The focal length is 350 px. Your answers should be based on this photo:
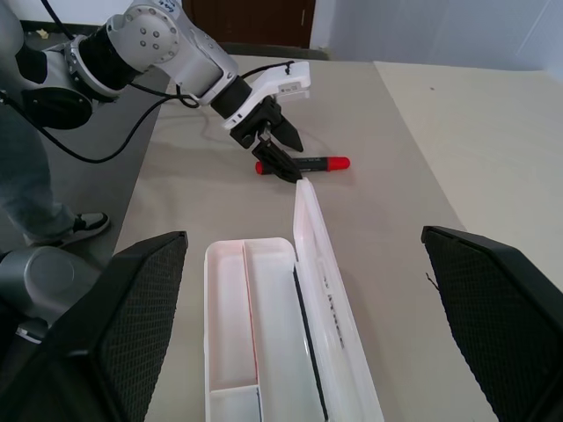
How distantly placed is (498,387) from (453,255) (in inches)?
1.18

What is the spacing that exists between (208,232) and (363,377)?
237 millimetres

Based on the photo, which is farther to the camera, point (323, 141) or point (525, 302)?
point (323, 141)

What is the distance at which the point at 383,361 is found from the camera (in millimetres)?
283

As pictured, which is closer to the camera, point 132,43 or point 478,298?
point 478,298

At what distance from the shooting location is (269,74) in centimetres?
36.4

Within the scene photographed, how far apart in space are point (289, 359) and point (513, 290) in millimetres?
246

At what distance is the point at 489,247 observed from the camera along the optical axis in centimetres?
7.5

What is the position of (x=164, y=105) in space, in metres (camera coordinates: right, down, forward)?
(-0.171, -0.159, 0.524)

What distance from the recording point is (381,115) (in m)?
0.548

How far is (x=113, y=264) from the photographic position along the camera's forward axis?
0.073 meters

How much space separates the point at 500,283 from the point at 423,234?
3.6 centimetres

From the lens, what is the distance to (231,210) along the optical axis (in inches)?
15.38

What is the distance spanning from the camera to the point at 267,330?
0.986ft

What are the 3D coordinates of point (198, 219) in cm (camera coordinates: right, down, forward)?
(-8.6, 0.9, 37.9)

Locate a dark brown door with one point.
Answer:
(254,22)

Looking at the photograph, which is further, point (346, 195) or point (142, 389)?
point (346, 195)

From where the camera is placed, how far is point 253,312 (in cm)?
31.2
